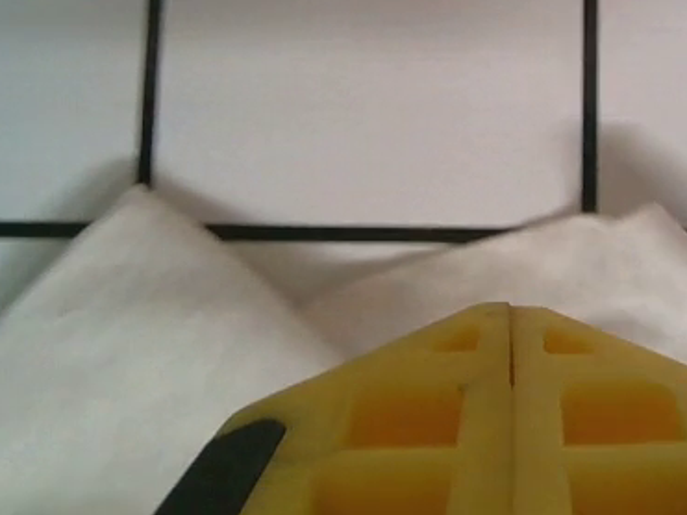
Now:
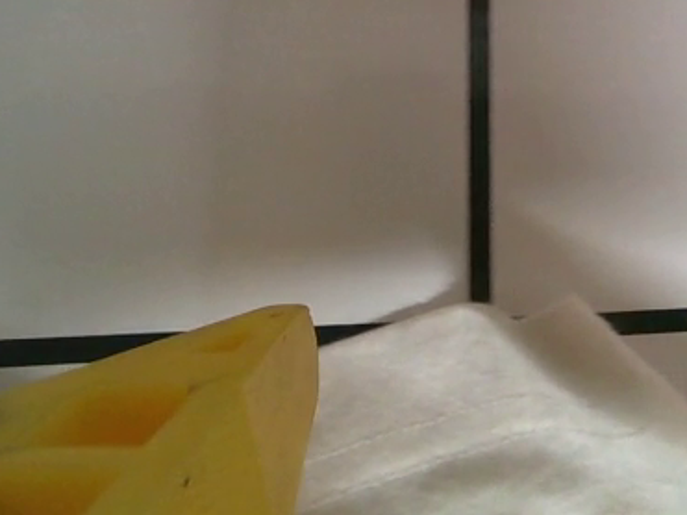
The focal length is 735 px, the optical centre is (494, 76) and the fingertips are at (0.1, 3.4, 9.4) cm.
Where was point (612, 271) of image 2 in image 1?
[683, 189]
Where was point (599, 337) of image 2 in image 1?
[675, 238]
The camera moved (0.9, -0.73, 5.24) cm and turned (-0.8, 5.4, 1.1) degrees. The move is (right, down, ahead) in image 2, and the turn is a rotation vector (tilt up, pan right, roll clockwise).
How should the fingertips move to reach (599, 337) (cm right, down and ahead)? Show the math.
Match in image 1: (675, 238)
Lens distortion: small
Without the rotation = (675, 238) rotated by (0.8, -5.4, -1.1) degrees = (605, 222)
Disparity in y = 222 - 337 = -115 px
Pixels from centre = 222 - 76 = 146 px
Depth = (focal length * move down - pixels from centre * move ahead) / disparity = (735 * (-0.73) - 146 * 5.24) / (-115) = (-536.55 - 765.04) / (-115) = -1301.59 / (-115) = 11.3 cm
Right of the camera = (x - centre x) * depth / focal length = (599 - 494) * 11.3 / 735 = 1.6 cm
Down from the camera = (y - centre y) * depth / focal length = (337 - 76) * 11.3 / 735 = 4.0 cm
From the fingertips = (right, down, depth) - fingertips = (1.6, 4.0, 11.3) - (0.1, 3.4, 9.4) = (1.5, 0.6, 1.9) cm
Would the fingertips close on that exact spot? maybe
